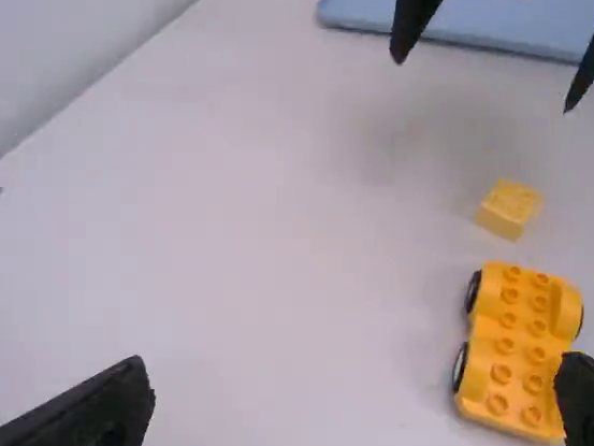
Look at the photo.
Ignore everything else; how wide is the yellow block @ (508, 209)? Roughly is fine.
~3 cm

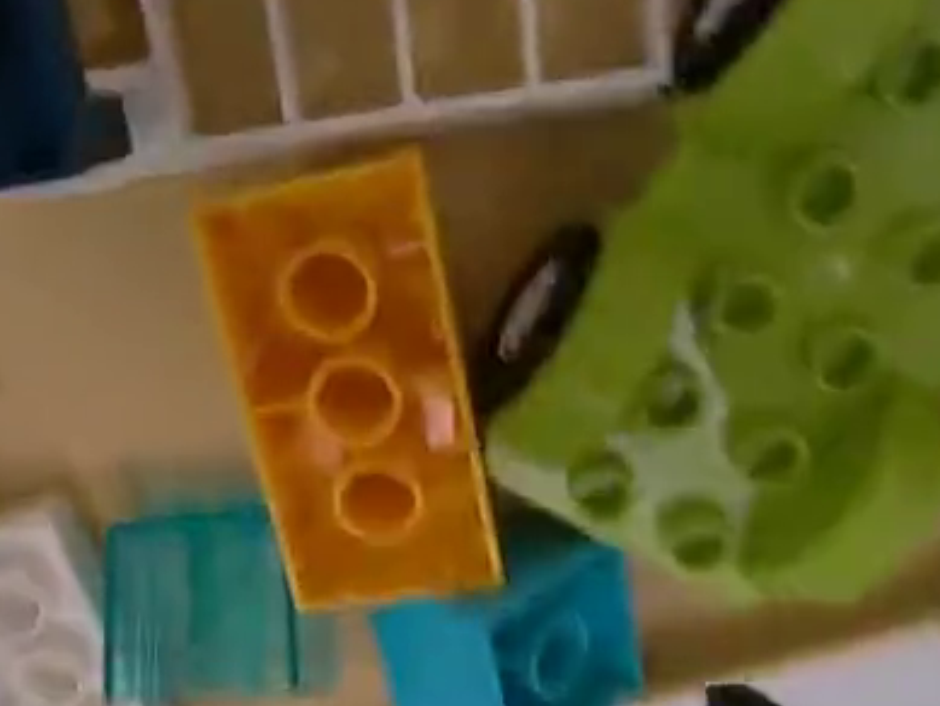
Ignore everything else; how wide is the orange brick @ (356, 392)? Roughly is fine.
~3 cm

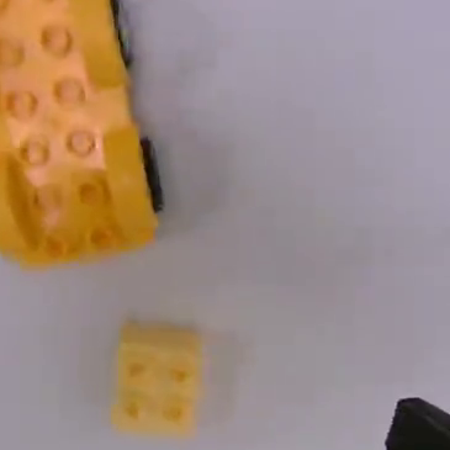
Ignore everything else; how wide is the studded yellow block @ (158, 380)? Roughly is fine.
~3 cm

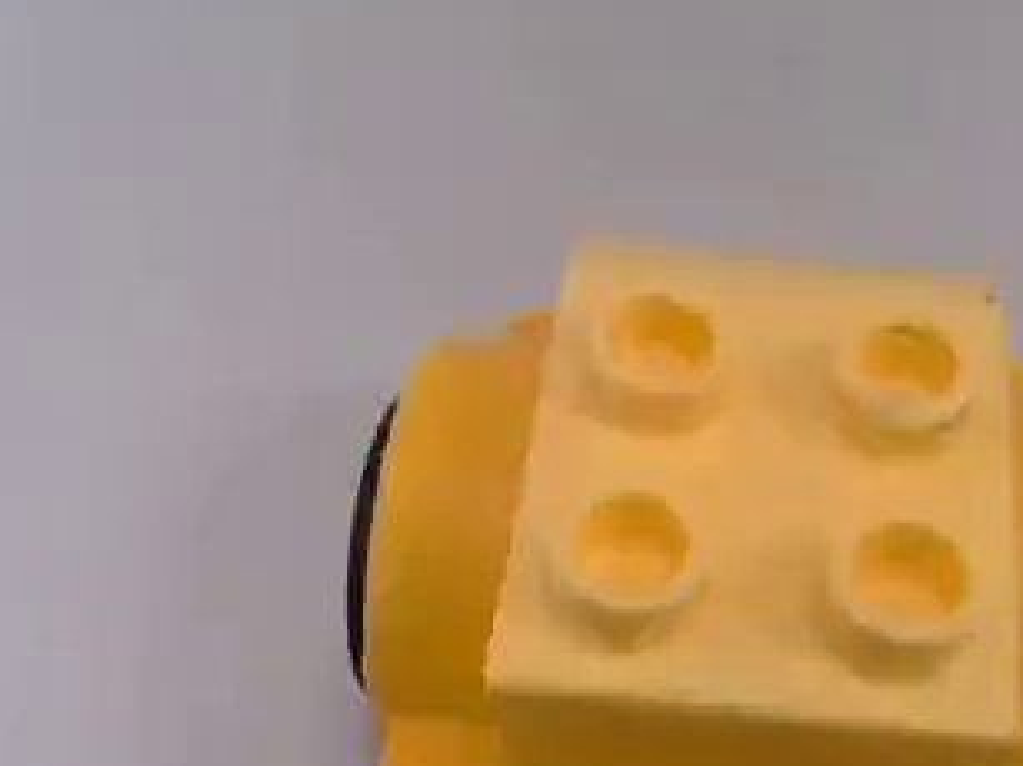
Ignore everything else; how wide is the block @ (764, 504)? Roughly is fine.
~3 cm

